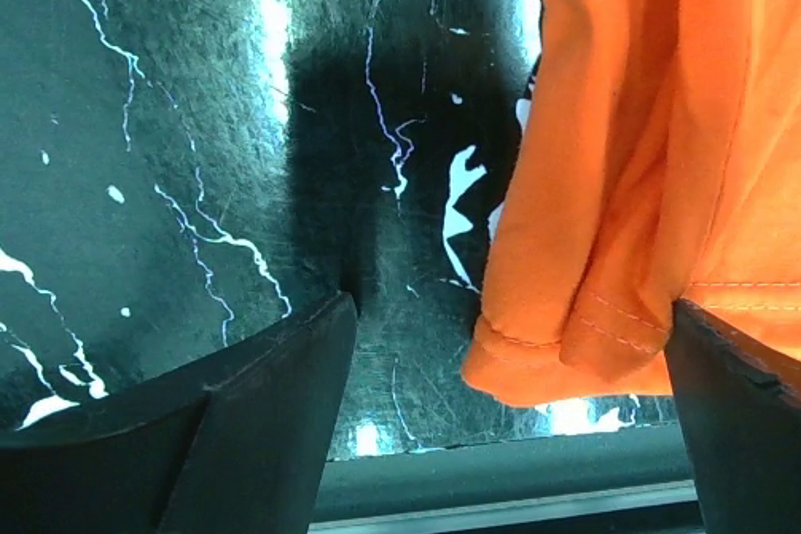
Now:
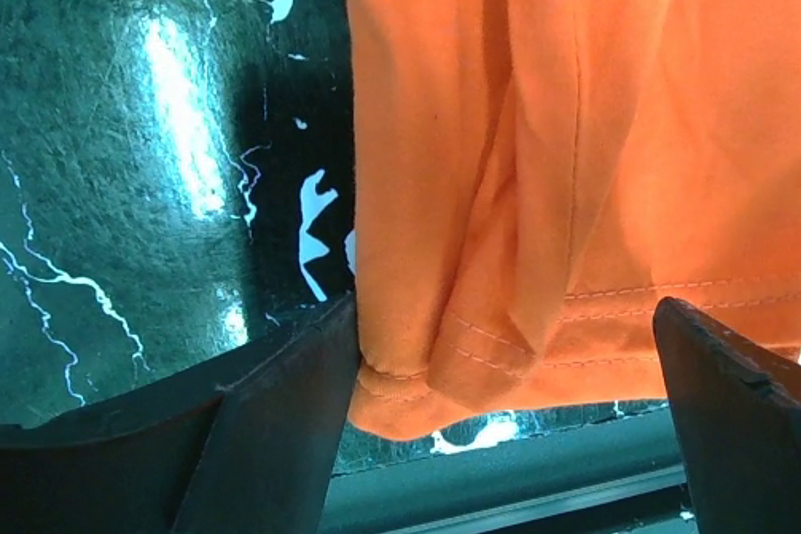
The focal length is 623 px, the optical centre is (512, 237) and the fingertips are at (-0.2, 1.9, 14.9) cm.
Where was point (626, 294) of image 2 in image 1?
[764, 287]
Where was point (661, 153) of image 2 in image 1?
out of view
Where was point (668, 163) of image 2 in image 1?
out of view
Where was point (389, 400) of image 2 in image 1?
[515, 367]
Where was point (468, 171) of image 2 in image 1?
[620, 148]
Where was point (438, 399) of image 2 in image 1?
[565, 370]
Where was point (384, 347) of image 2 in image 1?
[517, 314]
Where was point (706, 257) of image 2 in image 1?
out of view
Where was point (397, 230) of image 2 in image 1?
[554, 200]
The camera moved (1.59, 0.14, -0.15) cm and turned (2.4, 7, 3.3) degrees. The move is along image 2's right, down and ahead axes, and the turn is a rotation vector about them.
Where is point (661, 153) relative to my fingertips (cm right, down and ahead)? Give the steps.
Match in image 1: out of view, so can't triangulate
Depth by eye: about 14.4 cm
Right of the camera = (x - centre x) * depth / focal length = (661 - 512) * 14.4 / 623 = 3.4 cm
Down from the camera = (y - centre y) * depth / focal length = (153 - 237) * 14.4 / 623 = -1.9 cm
Offset = (right, down, depth) - fingertips = (3.4, -1.9, 14.4) - (-0.2, 1.9, 14.9) = (3.6, -3.8, -0.5) cm
Is that point where the fingertips would close? no
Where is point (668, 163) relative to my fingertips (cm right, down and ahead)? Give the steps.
Match in image 1: out of view, so can't triangulate
Depth by eye: about 14.6 cm
Right of the camera = (x - centre x) * depth / focal length = (668 - 512) * 14.6 / 623 = 3.7 cm
Down from the camera = (y - centre y) * depth / focal length = (163 - 237) * 14.6 / 623 = -1.7 cm
Offset = (right, down, depth) - fingertips = (3.7, -1.7, 14.6) - (-0.2, 1.9, 14.9) = (3.9, -3.6, -0.3) cm
Is that point where the fingertips would close? no
